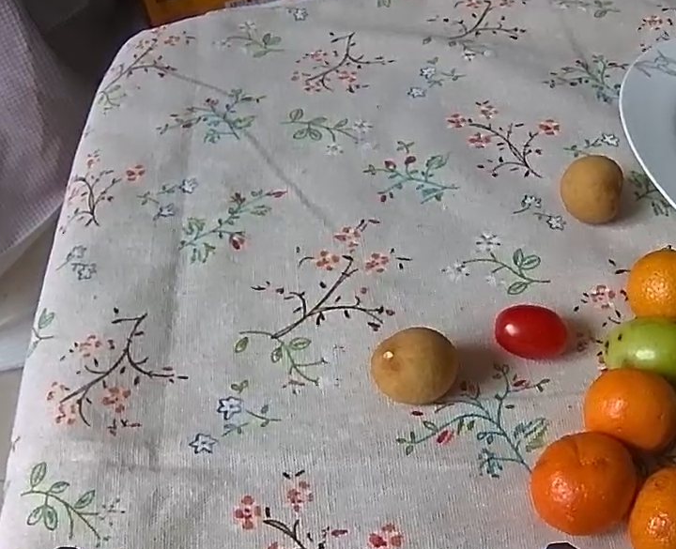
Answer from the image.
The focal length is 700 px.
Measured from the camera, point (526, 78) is 0.353 m away.
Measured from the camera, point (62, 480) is 0.227 m away.
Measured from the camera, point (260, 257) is 0.293 m away.
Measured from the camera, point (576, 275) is 0.270 m away.
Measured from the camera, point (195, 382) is 0.255 m away.
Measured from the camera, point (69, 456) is 0.233 m away.
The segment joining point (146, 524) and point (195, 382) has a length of 0.059 m.
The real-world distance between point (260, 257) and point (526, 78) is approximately 0.175 m.
